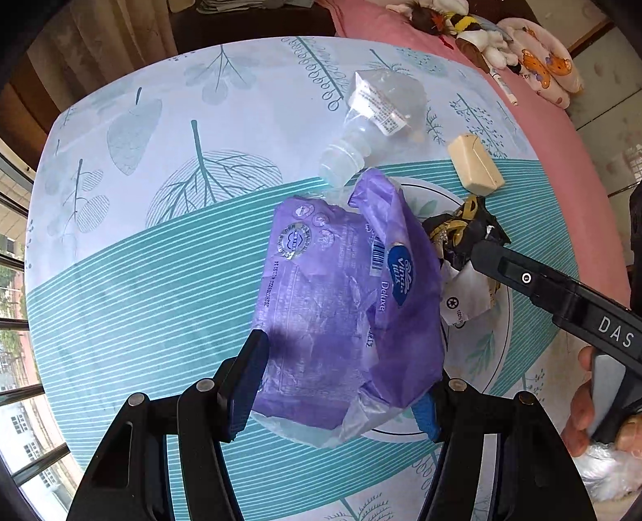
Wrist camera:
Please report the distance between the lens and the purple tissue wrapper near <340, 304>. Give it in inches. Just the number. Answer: 4.6
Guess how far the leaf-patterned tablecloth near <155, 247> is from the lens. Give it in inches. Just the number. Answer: 5.8
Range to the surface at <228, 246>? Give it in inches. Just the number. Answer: 6.2
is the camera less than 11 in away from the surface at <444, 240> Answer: Yes
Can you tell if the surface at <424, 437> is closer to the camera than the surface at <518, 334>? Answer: Yes
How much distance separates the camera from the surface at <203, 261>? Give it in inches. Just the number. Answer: 6.0
